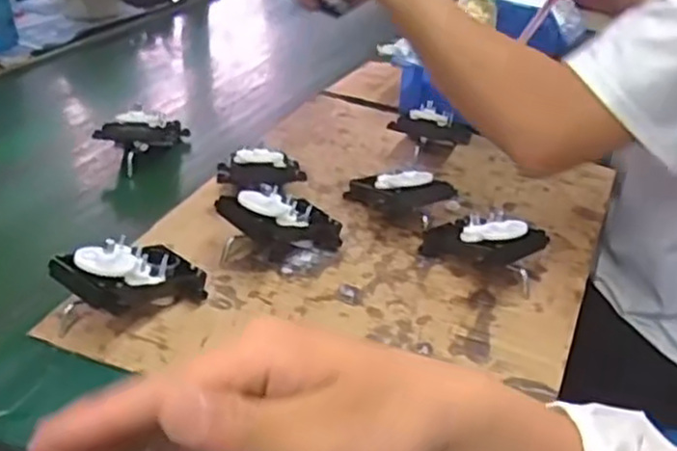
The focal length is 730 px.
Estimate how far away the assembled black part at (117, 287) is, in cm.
54.7
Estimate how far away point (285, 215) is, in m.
0.612
